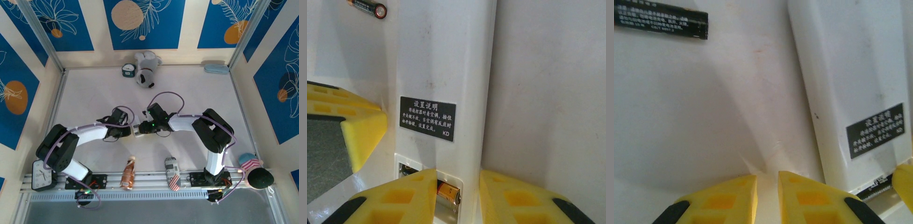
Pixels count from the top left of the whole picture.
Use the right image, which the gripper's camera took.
shift to point the fingers at the black printed label at 661,18 = Left: 37 mm; up: 74 mm
sideways and up-down fingertip shift to the remote control at 847,84 = Right: 35 mm; up: 48 mm
the black printed label at 661,18 observed depth = 63 mm
the remote control at 847,84 approach depth from the fingertips = 9 mm
